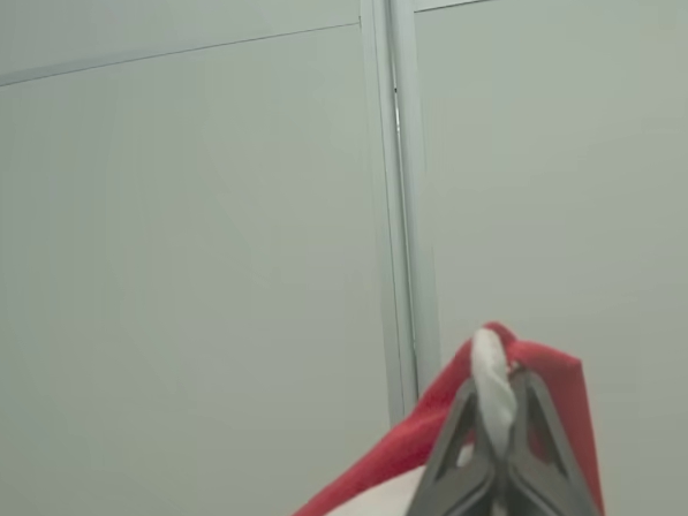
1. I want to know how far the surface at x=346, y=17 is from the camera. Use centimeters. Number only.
77.1
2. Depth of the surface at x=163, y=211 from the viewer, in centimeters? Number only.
84.8
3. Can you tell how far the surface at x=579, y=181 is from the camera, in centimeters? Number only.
65.0
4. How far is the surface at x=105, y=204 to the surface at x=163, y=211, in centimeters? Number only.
8.8
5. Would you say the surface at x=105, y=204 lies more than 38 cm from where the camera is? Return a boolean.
true
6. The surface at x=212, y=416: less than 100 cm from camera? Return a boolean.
true
